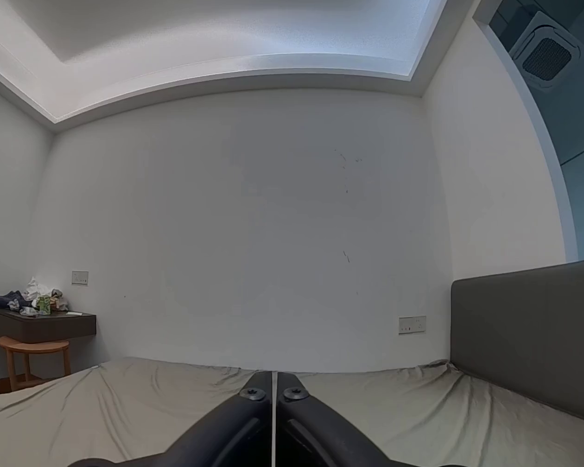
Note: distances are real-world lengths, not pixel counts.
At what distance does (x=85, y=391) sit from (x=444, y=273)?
6.377ft

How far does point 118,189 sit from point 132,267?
1.922ft

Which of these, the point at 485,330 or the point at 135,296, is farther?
the point at 135,296

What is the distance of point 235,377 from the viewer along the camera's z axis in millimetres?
1168

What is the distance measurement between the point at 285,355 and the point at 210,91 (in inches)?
72.84

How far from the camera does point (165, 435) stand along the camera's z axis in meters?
0.558

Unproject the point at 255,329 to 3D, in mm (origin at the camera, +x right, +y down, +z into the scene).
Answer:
(-201, 529, 1378)

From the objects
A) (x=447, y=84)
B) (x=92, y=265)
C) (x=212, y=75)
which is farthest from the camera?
(x=212, y=75)

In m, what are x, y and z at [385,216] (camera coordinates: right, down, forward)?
(0.555, -0.106, 1.513)

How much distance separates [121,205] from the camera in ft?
5.130

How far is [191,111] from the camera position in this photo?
171.9 centimetres

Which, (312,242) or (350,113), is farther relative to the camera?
(350,113)

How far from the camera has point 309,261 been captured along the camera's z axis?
4.787 feet

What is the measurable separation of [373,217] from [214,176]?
1001mm

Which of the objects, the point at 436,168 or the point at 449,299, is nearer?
the point at 449,299

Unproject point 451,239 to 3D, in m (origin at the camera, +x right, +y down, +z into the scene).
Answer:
(1.000, 0.021, 1.469)

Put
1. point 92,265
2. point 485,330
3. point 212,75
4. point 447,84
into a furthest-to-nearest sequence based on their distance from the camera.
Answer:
point 212,75 > point 92,265 > point 447,84 > point 485,330

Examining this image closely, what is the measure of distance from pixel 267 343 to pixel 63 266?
5.330 ft

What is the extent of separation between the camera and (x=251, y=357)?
1342mm

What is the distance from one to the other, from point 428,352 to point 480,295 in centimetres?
49.0

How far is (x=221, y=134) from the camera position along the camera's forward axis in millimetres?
1661

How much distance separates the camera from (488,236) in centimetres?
111.0

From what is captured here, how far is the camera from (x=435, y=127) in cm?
158.4
